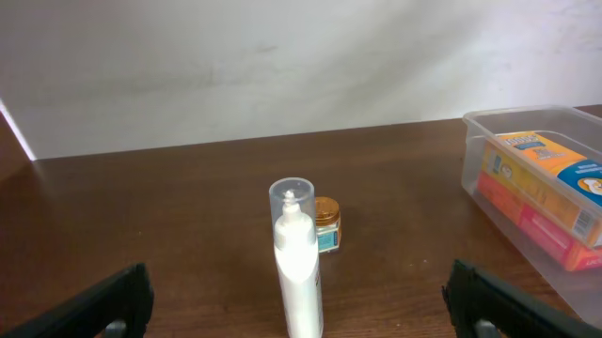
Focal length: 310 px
What's the distance to the bottle at (298, 263) from the camera position?
Roughly 19.5 cm.
Please report the distance between the lens and the jar at (327, 223).
Roughly 31.2 cm from the viewpoint.
Is the distance from the camera to the point at (221, 317) smaller than the distance from the camera to the point at (337, 150)?
Yes.
Depth estimate for the point at (185, 37), please.
It's about 53.7 cm away.
Distance, the jar at (327, 223) to the bottle at (298, 263)?
About 12.1 cm apart.
Compute the depth of the point at (433, 313) in camera coordinates.
That's 26.3 cm.
Can you tell if the point at (355, 271) is closer to the camera than the point at (198, 83)?
Yes.
How far apart are the point at (198, 83) and the point at (337, 150) in real space, point to point?
Straight line: 29.1 cm.
